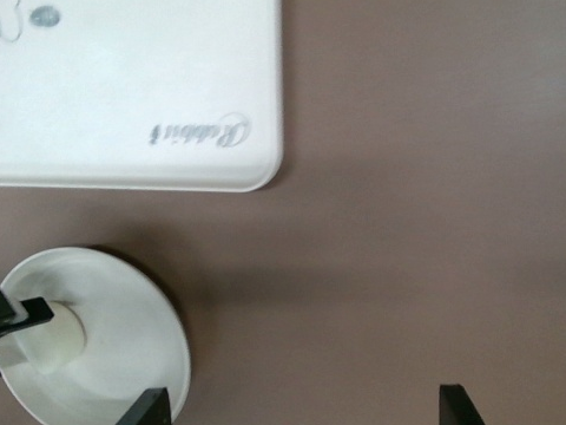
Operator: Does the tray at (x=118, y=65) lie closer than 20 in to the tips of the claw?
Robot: Yes.
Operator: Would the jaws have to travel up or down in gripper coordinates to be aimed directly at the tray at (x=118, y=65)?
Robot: Up.
